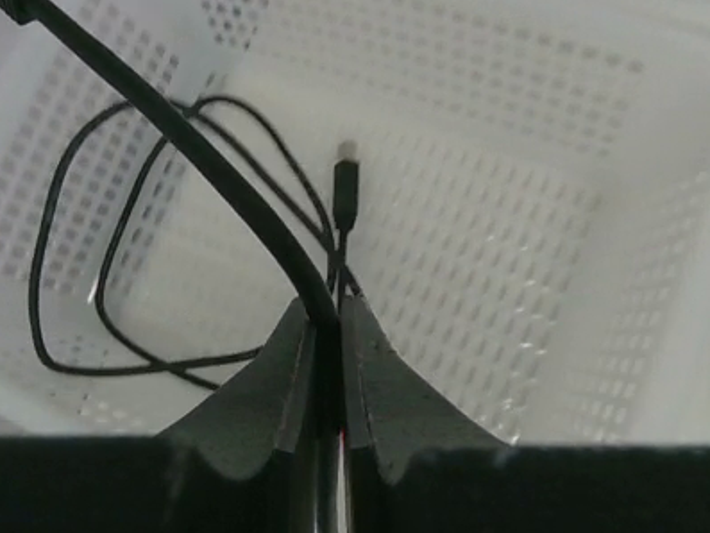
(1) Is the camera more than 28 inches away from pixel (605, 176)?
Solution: no
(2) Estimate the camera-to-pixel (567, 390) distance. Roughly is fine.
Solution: 14 inches or so.
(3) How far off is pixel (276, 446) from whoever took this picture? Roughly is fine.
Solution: Looks like 3 inches.
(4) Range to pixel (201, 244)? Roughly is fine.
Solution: About 17 inches from the camera.
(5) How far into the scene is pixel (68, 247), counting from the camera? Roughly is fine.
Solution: The depth is 16 inches.
